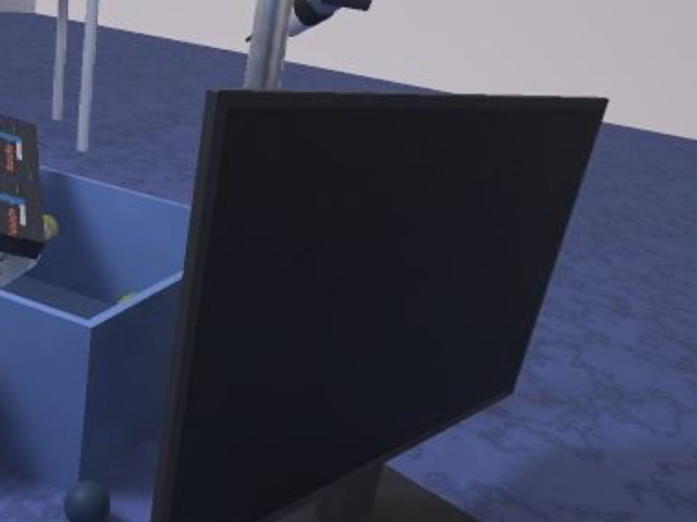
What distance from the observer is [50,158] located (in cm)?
180.5

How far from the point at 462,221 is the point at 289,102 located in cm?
25.4

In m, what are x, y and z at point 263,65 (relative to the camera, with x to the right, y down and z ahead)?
(-0.138, -0.311, 1.278)

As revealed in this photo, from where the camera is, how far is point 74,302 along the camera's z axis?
106.6 centimetres

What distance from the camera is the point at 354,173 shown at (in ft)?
1.689

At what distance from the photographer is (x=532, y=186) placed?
74.2 cm

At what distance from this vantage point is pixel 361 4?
1.400m

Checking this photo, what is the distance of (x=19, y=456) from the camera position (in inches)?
27.02

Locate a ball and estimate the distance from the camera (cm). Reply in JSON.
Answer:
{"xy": [87, 504], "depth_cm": 62.3}

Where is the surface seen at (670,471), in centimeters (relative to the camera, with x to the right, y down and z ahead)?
(37.0, 24.7, 97.6)

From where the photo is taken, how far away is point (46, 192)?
3.513 ft

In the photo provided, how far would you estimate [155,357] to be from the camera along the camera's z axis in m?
0.762
